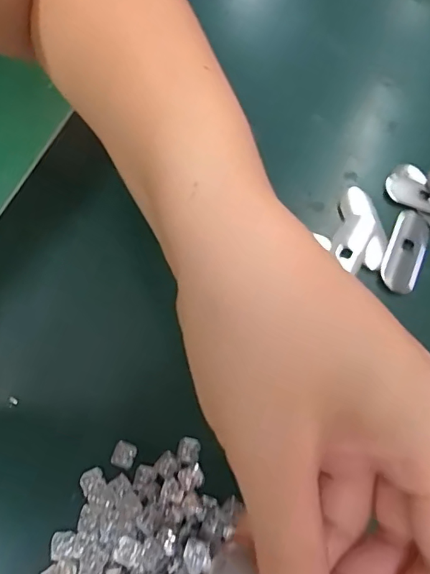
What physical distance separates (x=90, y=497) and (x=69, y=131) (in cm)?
19.1

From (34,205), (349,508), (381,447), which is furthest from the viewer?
(34,205)

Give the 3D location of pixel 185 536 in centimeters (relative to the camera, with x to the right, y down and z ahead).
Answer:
(-1.3, 10.8, 21.4)

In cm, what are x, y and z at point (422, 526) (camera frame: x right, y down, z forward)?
(5.1, 5.9, 12.2)

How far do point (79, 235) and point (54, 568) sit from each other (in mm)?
181

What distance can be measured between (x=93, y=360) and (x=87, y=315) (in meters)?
0.03

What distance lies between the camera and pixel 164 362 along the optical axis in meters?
0.32

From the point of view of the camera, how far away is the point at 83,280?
31.4cm

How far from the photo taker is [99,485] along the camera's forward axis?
223 millimetres

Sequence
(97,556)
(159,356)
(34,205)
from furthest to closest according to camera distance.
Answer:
(159,356), (34,205), (97,556)

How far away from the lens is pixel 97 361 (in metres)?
0.32

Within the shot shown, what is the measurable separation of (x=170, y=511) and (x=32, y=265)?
0.17 m

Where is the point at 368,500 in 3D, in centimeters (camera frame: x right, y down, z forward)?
(4.6, 6.4, 14.9)

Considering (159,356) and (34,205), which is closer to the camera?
(34,205)

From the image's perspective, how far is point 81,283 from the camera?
0.31 m

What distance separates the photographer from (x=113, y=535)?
0.699ft

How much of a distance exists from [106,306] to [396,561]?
0.746ft

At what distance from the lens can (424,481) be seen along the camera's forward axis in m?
0.12

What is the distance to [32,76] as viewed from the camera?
1144 millimetres

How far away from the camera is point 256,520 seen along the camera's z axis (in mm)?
124

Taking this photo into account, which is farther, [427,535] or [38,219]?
[38,219]

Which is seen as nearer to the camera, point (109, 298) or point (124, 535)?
point (124, 535)

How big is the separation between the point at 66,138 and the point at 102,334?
0.403 feet
